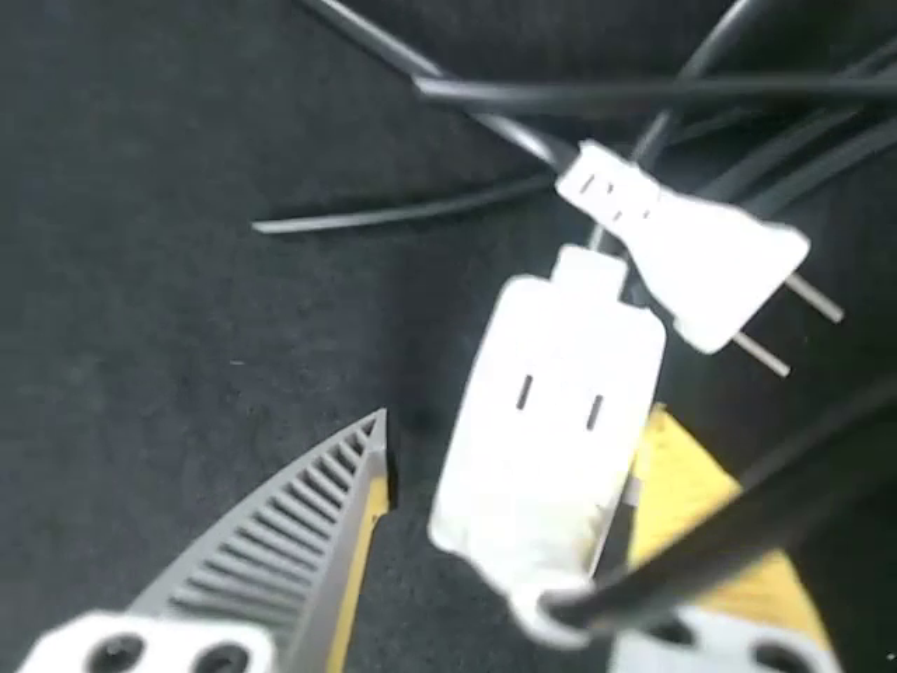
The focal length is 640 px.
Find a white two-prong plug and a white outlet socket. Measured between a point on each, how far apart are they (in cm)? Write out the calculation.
White two-prong plug: pixel (694, 258), depth: about 10.3 cm
White outlet socket: pixel (554, 422), depth: about 10.3 cm
Difference in the image plane: about 3.5 cm
Depth difference = 10.3 - 10.3 = 0.0 cm
Straight-line distance = sqrt(difference in the image plane^2 + depth difference^2) = sqrt(3.5^2 + 0.0^2) = 3.5 cm
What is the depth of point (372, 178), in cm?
12.0
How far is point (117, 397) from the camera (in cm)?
13.4
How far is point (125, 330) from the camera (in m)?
0.130
